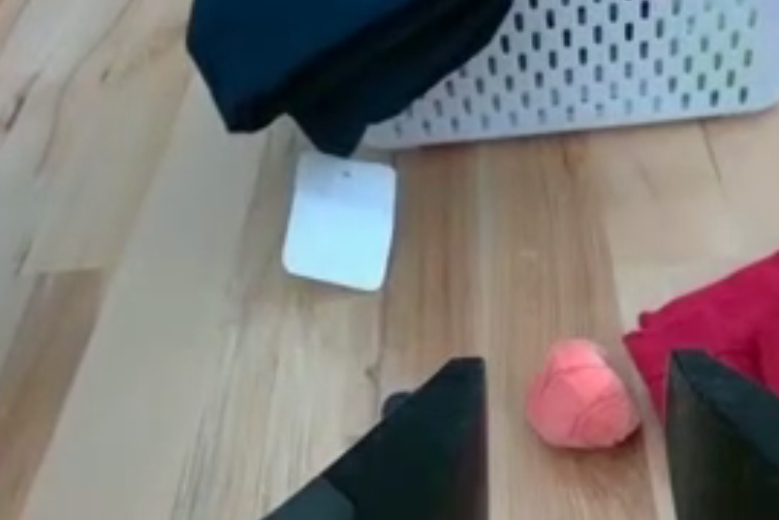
To grasp the small white tag at column 341, row 225, the gripper must open about 3.5 centimeters.
